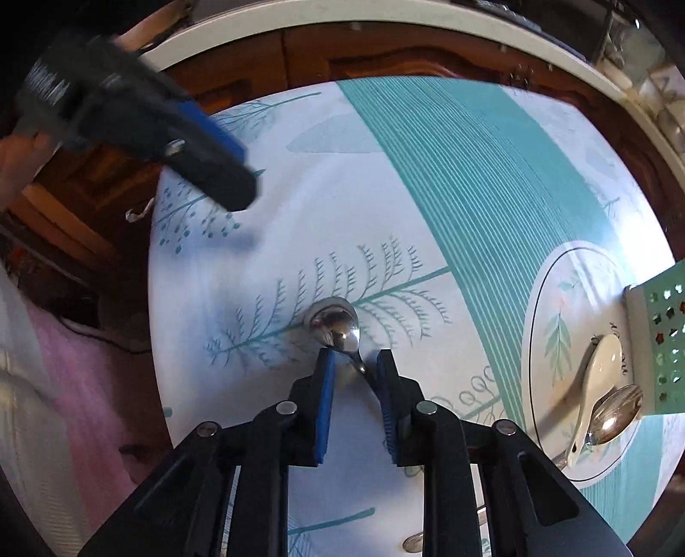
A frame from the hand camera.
### The small shiny spoon at [338, 328]: less than 80 mm from camera? Return a boolean.
False

### What's the front-to-back distance from the point at [441, 423] to the point at [391, 197], relative to the camera, in millimetres?
80

### So how far away from us is the point at [317, 346] in this picture, in millimetres?
120

### How much extra distance from the camera does the point at [254, 211] have compared with the point at [524, 390], in millimetres?
32

### For this image, determine the depth of the point at [454, 351]. Answer in millimetres.
118

